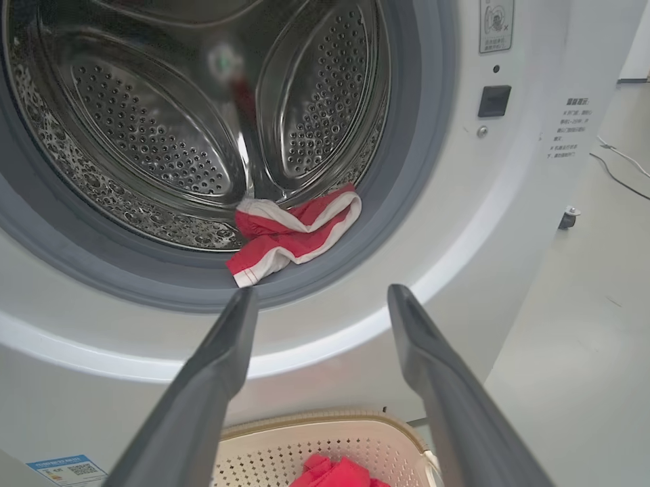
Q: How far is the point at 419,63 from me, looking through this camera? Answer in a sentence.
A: The z-distance from the camera to the point at 419,63 is 22.2 centimetres.
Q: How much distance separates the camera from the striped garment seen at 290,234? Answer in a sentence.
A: As far as I can tell, the striped garment seen at 290,234 is 28.9 centimetres from the camera.
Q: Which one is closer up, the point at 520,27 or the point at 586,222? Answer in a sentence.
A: Of the point at 520,27 and the point at 586,222, the shallower in depth is the point at 520,27.
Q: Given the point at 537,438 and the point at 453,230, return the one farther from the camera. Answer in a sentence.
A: Given the point at 537,438 and the point at 453,230, the farther one from the lens is the point at 537,438.
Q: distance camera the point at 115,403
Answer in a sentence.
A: The point at 115,403 lies at roughly 31.5 centimetres from the camera.
